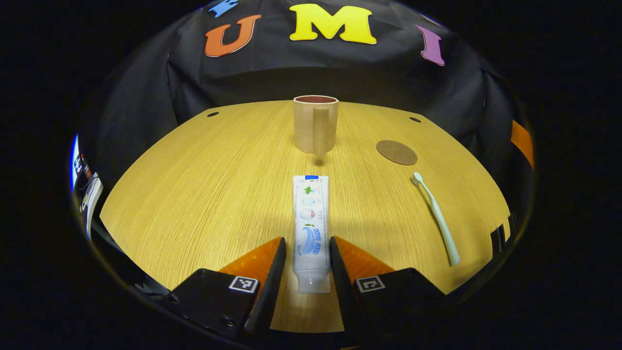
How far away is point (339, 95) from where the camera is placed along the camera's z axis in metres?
0.55

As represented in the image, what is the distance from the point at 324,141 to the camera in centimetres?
19.9

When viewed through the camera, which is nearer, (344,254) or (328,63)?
(344,254)

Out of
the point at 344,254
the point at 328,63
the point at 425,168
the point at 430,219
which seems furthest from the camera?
the point at 328,63

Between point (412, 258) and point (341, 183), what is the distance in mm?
141

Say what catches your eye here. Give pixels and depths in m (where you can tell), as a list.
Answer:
- toothpaste tube (310, 228)
- mug (316, 124)
- toothbrush (443, 228)
- round brown coaster (396, 152): 0.264 m
- wooden desktop (204, 184): 0.194 m

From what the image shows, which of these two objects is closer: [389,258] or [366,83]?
[389,258]

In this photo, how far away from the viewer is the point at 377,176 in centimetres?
21.3

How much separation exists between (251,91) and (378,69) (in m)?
0.54

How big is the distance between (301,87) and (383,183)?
55.4 centimetres

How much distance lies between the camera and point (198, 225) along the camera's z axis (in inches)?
5.70

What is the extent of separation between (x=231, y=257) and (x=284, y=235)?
0.210 feet

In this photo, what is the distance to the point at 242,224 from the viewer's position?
154 mm

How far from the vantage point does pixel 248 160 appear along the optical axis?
237 millimetres

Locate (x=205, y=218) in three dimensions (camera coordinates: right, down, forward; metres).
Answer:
(-0.128, 0.056, 0.154)

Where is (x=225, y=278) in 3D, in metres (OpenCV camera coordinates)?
(-0.049, 0.066, 0.062)

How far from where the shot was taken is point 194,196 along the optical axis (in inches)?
6.93

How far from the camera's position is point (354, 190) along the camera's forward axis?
194 millimetres
